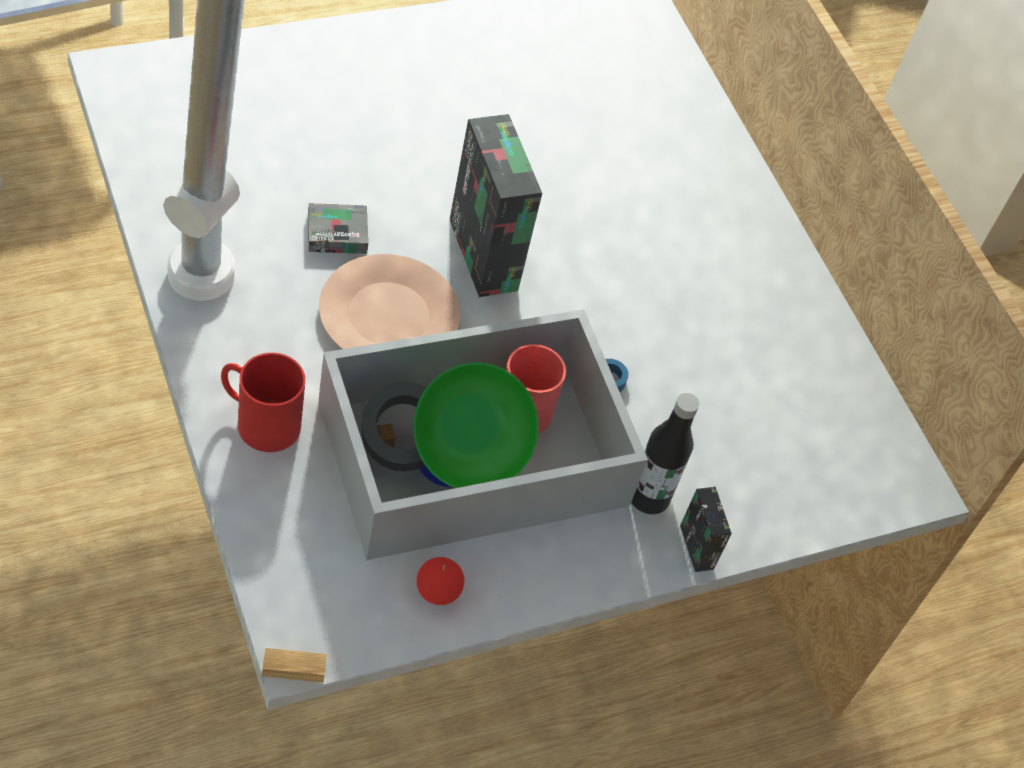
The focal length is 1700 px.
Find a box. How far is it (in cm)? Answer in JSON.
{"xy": [705, 529], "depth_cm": 227.6}
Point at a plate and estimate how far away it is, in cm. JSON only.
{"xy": [386, 301], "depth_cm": 251.9}
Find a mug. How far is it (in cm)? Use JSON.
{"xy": [270, 387], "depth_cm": 236.1}
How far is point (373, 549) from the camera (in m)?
2.247
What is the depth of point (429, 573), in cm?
220.6
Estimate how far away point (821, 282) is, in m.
2.679
